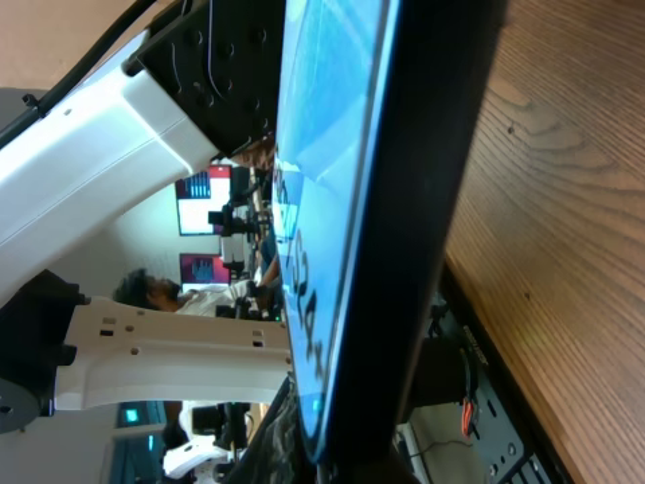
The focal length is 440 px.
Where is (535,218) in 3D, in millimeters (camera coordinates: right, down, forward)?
(175, -19, 352)

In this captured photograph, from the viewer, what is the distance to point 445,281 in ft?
1.576

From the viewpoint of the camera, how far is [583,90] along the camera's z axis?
0.990 ft

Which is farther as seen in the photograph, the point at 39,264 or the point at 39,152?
the point at 39,264

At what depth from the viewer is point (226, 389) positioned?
322mm

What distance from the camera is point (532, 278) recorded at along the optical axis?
357 millimetres

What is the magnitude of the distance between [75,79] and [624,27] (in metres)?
0.325

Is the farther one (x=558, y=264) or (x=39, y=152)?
(x=558, y=264)

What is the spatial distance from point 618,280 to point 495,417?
163 millimetres

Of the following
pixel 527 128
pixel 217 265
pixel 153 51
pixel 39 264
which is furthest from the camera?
pixel 217 265

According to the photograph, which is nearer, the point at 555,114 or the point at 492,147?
the point at 555,114

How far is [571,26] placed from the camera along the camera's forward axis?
312mm

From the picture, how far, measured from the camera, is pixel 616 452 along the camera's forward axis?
281mm

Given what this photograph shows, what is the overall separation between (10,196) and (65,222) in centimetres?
2.6

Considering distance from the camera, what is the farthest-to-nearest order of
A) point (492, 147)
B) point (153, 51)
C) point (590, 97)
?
point (492, 147), point (590, 97), point (153, 51)

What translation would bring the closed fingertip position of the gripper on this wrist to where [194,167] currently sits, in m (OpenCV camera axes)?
(-0.065, -0.071, 0.118)

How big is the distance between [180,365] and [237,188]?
108.00 inches

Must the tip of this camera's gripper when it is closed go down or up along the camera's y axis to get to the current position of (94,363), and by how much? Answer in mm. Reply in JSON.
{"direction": "down", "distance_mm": 44}

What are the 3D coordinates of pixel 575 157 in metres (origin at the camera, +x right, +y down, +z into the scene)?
(0.185, -0.061, 0.311)

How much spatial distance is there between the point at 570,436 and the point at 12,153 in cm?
40.0

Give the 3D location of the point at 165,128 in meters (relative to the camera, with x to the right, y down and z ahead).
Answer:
(-0.072, -0.052, 0.201)

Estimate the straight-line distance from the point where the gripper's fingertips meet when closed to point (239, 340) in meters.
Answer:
0.245

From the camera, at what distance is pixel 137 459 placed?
12.712 ft

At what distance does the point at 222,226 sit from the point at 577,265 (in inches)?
107.56

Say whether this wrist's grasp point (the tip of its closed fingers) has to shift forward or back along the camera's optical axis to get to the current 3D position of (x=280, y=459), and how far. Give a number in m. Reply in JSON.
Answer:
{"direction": "back", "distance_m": 0.034}

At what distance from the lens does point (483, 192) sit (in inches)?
16.69

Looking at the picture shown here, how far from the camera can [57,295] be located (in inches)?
11.59
